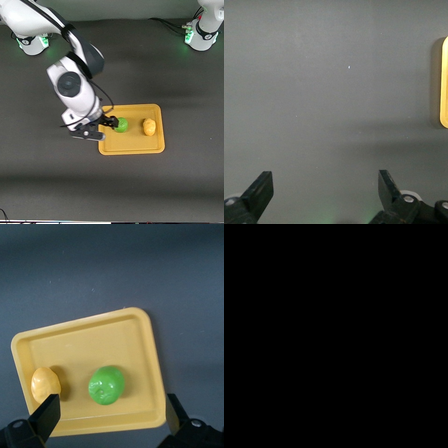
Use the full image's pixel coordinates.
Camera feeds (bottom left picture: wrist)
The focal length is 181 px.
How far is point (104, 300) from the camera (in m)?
0.395
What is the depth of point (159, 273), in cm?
36.9
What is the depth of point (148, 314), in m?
0.385
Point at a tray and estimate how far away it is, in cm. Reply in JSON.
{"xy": [87, 345], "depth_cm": 41.5}
